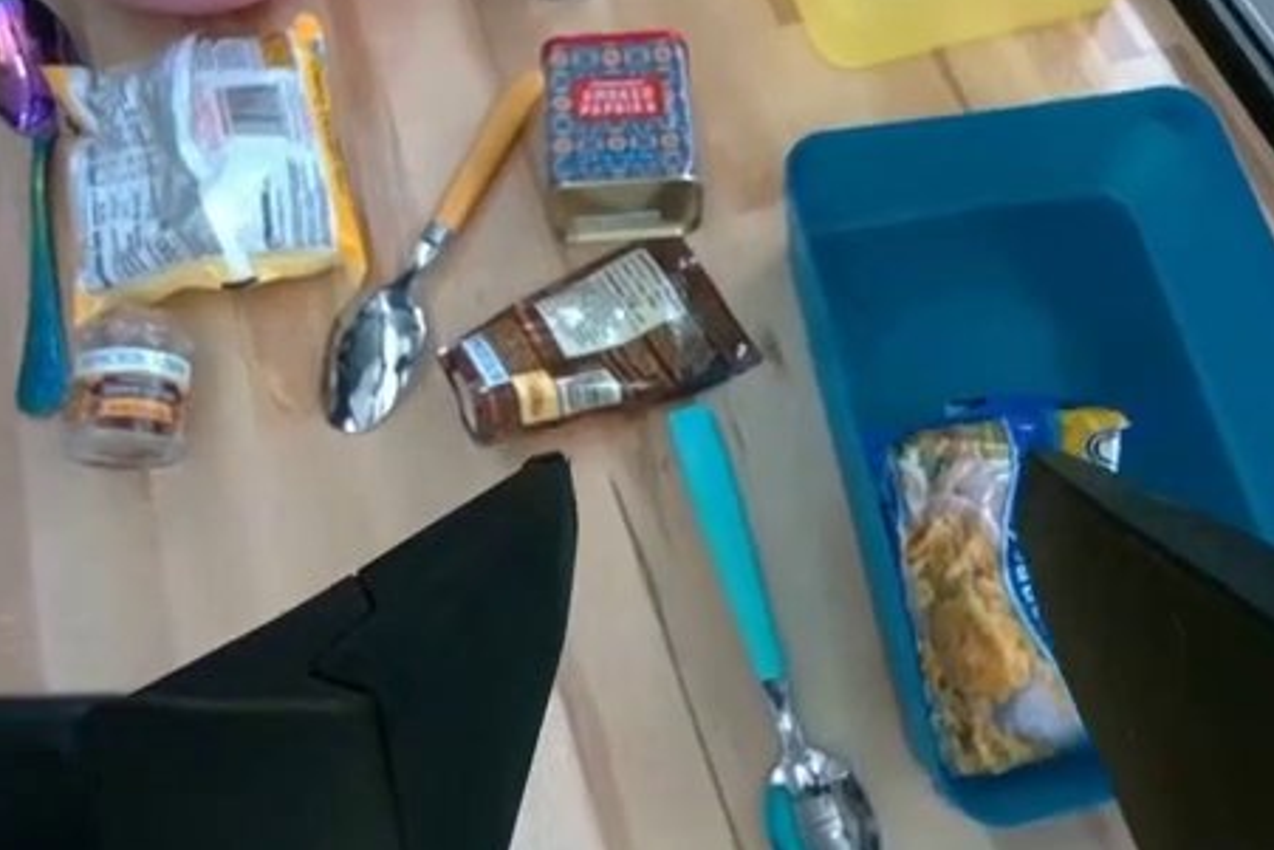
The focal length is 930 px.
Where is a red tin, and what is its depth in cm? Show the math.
Position in the image: (611, 128)
Edges: (606, 34), (623, 237)
Size in pixels = √((623 − 606)² + (237 − 34)²) = 204 px
Actual size ≈ 8.9 cm
Depth = focal length × actual size / size in pixels = 930 × 8.9 / 204 = 40.6 cm
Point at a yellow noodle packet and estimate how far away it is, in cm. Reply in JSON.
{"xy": [981, 594], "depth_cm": 33.4}
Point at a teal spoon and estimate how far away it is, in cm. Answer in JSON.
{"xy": [744, 594], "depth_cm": 35.4}
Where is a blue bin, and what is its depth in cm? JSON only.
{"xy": [1021, 269], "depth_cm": 42.3}
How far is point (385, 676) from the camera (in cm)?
6.0
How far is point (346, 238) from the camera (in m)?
0.392
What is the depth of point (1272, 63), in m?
0.456
